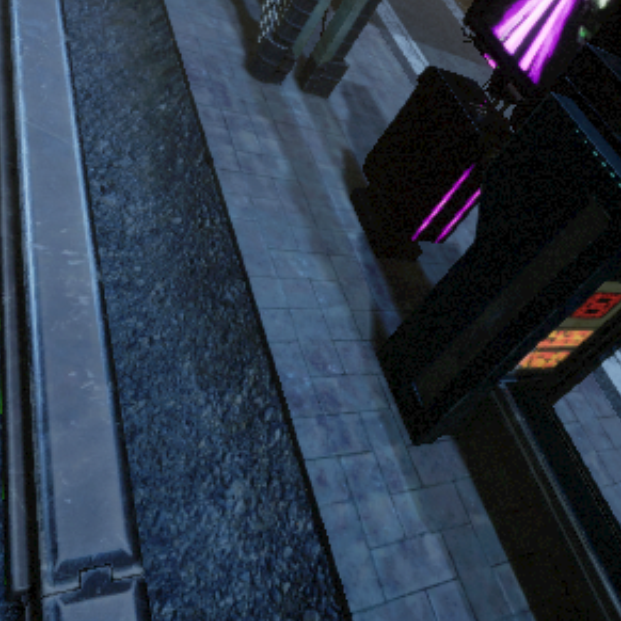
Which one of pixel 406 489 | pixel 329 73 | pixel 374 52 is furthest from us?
pixel 374 52

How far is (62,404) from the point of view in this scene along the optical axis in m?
6.22

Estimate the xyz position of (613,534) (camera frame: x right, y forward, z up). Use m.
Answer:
(2.86, 6.52, -2.04)

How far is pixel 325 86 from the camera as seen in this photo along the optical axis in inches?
414

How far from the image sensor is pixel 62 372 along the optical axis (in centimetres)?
638

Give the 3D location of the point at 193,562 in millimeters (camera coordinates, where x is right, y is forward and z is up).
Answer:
(-914, 6489, -2027)

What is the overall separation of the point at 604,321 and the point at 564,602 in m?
2.69

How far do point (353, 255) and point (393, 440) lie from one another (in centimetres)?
250

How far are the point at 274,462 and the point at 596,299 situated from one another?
10.9 ft

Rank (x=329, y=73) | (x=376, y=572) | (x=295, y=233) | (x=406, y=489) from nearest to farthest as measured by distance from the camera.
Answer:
(x=376, y=572) → (x=406, y=489) → (x=295, y=233) → (x=329, y=73)

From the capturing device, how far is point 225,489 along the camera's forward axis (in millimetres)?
6767

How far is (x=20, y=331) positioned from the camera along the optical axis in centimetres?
703

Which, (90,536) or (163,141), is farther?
(163,141)

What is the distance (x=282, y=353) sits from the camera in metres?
7.13

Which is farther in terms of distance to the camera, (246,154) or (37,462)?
(246,154)

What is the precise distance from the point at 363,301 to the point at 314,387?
4.96 feet

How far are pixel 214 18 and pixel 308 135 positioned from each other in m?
2.76

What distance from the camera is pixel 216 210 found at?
819 cm

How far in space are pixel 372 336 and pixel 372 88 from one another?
587 centimetres

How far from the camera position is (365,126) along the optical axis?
10854mm

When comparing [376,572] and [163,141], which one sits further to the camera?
[163,141]

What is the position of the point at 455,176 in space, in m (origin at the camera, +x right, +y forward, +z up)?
(1.69, 7.60, 1.56)

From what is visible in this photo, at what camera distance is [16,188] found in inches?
295
